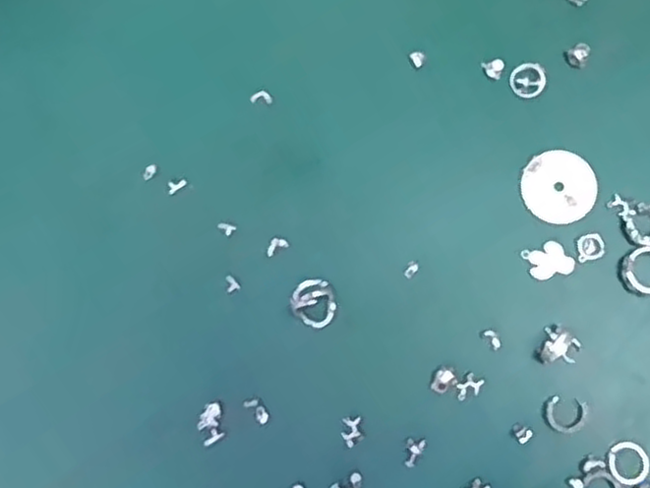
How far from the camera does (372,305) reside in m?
0.43

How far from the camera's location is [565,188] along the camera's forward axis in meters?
0.42

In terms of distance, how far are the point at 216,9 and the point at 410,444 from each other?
0.28m

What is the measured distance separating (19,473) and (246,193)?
18.8 centimetres

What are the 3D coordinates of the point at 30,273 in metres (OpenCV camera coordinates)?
(-0.158, 0.015, 0.461)

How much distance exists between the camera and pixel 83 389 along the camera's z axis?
445 mm

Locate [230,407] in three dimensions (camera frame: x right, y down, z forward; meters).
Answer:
(-0.047, 0.088, 0.429)

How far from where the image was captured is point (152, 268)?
0.45 m

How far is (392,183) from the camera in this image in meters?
0.44

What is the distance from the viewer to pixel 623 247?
1.330 ft

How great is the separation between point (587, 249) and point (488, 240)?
5.6 centimetres

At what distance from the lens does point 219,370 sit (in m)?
0.43

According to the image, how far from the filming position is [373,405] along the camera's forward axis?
41.7 centimetres

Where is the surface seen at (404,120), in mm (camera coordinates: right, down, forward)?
(48, -72, 440)

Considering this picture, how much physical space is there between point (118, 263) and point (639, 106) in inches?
12.28

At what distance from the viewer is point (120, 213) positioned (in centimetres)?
45.9

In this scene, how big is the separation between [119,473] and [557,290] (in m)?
0.26

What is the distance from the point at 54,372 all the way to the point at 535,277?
0.27 m
